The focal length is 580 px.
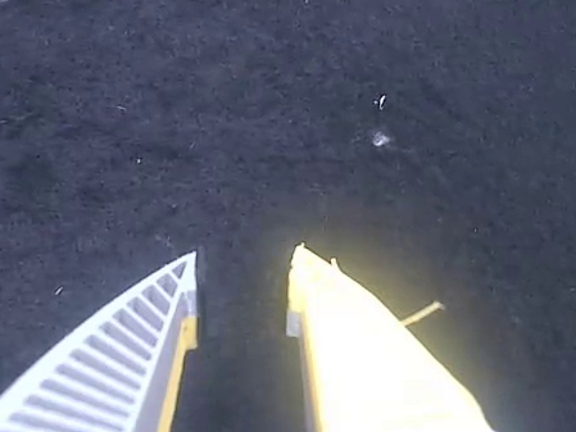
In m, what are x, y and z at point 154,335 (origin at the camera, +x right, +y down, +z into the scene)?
(-0.026, 0.023, 0.113)

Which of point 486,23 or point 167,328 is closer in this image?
point 167,328

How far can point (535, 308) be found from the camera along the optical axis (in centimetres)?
23.6

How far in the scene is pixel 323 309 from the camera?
0.116m

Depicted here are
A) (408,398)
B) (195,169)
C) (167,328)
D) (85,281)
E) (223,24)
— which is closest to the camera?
(408,398)

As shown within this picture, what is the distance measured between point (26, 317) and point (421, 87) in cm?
18.0

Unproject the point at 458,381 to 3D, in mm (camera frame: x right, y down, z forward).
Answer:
(61, 59, 212)

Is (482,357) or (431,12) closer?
(482,357)

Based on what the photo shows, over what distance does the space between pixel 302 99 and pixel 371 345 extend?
0.141 meters

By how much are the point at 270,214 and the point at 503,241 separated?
10.3 centimetres

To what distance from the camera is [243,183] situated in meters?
0.205

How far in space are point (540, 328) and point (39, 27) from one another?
0.218m

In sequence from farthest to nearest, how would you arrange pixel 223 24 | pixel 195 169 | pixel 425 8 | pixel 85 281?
pixel 425 8, pixel 223 24, pixel 195 169, pixel 85 281

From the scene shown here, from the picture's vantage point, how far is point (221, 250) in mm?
194

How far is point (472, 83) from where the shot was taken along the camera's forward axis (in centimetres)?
26.5

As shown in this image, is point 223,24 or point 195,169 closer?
point 195,169

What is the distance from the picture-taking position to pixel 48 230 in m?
0.175

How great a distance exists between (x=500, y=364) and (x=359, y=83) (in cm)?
12.3

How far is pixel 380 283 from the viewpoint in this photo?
0.213m

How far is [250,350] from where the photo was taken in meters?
0.187

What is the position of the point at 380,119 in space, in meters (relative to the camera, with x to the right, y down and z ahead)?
(0.038, -0.040, 0.238)

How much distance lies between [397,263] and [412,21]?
4.63 inches

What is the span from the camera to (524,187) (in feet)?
0.839
